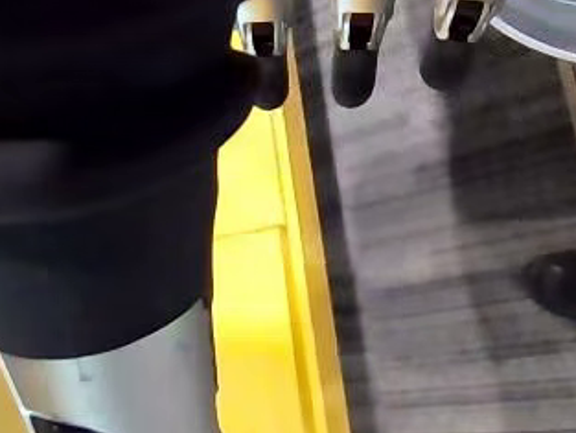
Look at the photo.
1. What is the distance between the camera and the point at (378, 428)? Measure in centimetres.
63.0
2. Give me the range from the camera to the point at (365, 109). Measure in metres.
0.683
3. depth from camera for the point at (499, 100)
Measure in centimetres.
61.3
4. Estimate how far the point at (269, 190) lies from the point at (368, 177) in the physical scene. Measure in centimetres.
22.1
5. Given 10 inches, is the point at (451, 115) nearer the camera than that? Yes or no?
No.
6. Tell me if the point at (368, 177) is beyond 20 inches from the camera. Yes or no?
Yes.
